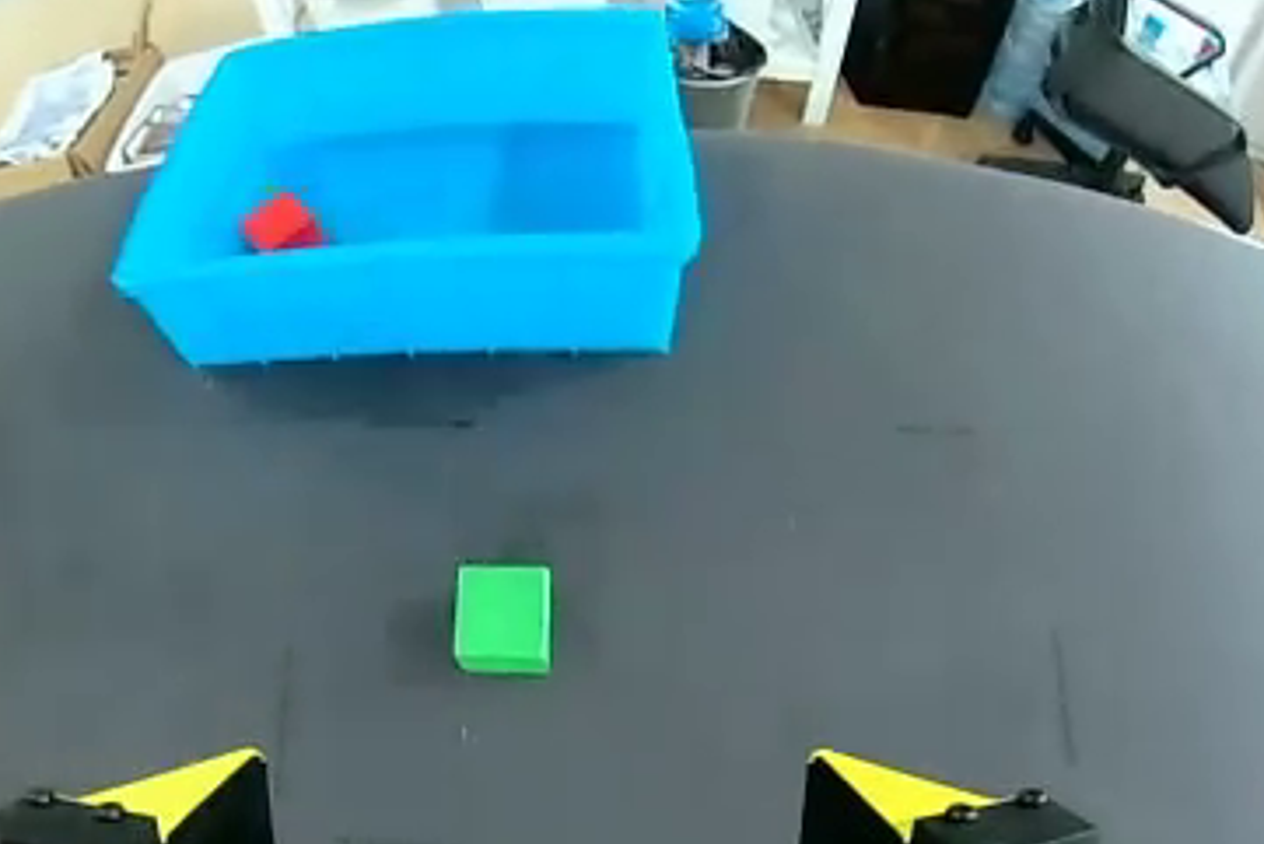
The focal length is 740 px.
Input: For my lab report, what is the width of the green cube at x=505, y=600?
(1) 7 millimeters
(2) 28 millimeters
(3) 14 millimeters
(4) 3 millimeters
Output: 2
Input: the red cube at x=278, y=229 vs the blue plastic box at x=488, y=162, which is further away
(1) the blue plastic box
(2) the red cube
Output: 1
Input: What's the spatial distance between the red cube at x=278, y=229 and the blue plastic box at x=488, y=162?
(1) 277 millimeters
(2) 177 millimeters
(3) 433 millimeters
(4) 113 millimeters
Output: 4
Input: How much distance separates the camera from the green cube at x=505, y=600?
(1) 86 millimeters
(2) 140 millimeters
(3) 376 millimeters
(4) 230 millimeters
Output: 4
